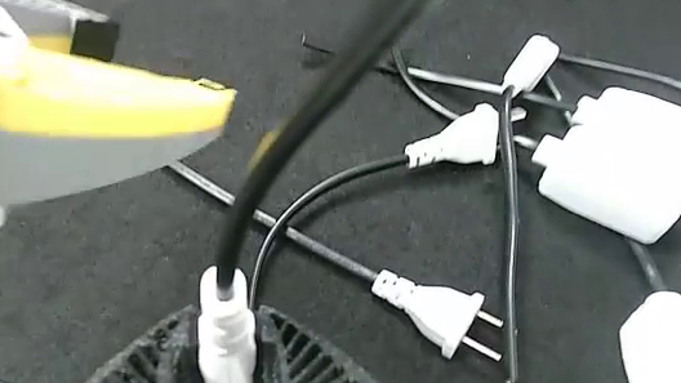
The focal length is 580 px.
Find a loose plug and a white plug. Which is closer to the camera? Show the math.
Loose plug: pixel (436, 312), depth ~ 21.5 cm
White plug: pixel (227, 360), depth ~ 12.5 cm
Comparison: 12.5 < 21.5
Closer to the camera: white plug
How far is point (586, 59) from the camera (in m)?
0.285
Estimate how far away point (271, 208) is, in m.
0.252
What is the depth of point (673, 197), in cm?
22.5
